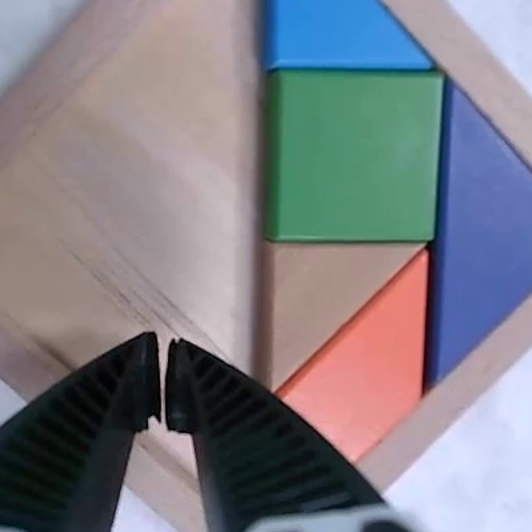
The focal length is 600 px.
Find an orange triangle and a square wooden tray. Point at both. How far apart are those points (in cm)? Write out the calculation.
Orange triangle: at (367, 367), depth ≈ 13.2 cm
Square wooden tray: at (82, 174), depth ≈ 12.9 cm
Difference in the image plane ≈ 7.5 cm
Depth difference = 13.2 − 12.9 = 0.3 cm
Distance = √(difference in the image plane² + depth difference²) = √(7.5² + 0.3²) = 7.5 cm
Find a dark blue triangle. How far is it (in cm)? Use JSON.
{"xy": [494, 232], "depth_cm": 13.0}
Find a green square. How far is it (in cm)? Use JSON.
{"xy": [354, 155], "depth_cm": 12.5}
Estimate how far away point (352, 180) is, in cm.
12.6
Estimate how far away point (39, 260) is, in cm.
13.1
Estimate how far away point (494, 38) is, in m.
0.133
